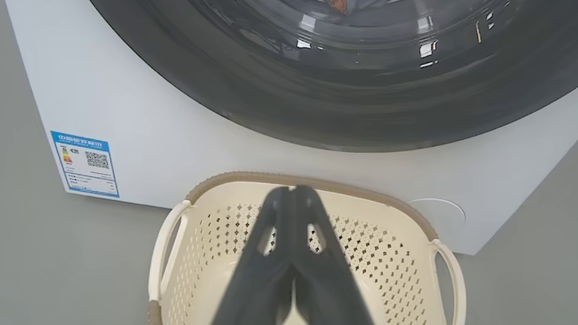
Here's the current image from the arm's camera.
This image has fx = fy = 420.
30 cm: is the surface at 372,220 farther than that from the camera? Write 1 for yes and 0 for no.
1
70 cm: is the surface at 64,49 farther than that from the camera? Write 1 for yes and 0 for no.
0
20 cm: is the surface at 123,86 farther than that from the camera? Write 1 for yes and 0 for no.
1
